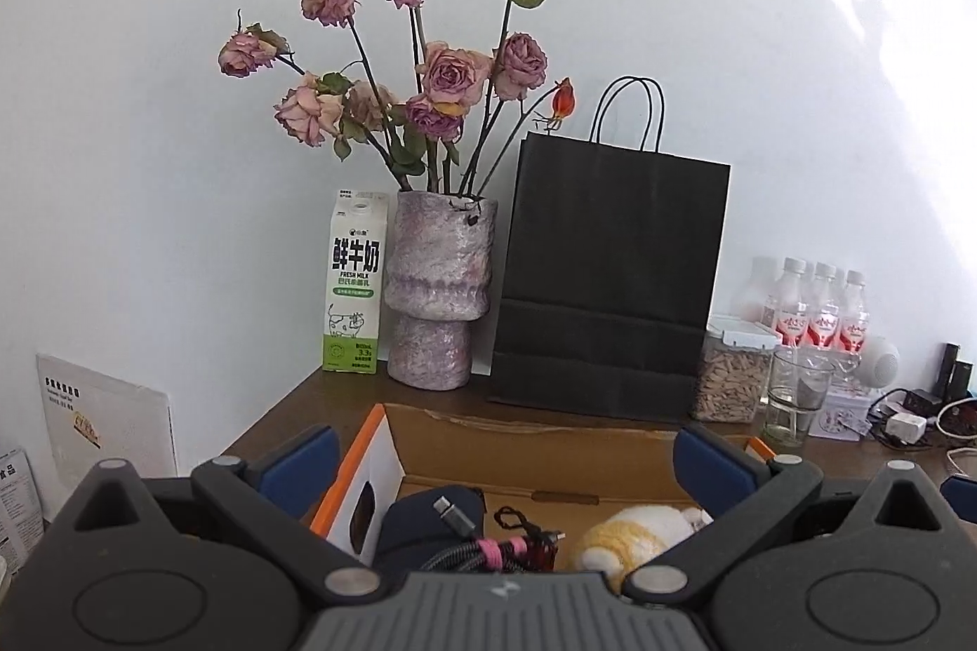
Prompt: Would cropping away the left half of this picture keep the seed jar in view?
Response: yes

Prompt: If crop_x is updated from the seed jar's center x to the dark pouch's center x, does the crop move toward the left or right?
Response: left

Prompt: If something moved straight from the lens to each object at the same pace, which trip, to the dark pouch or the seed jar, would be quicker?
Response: the dark pouch

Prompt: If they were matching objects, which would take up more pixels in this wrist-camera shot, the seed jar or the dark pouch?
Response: the dark pouch

